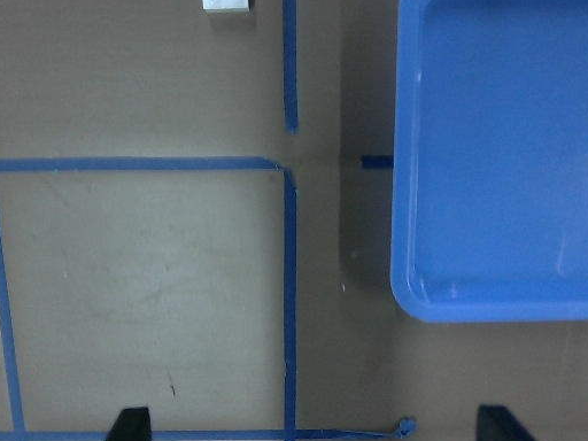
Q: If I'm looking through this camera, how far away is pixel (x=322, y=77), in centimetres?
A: About 39.6 cm from the camera.
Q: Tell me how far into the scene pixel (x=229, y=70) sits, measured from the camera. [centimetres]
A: Somewhere near 39.3 cm.
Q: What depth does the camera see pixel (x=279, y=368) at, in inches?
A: It's roughly 18.3 in from the lens.
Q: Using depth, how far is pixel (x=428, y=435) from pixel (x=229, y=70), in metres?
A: It's about 0.360 m.
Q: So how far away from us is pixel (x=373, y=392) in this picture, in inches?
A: It's about 18.7 in away.
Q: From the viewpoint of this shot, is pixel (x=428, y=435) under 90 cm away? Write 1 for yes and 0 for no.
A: 1
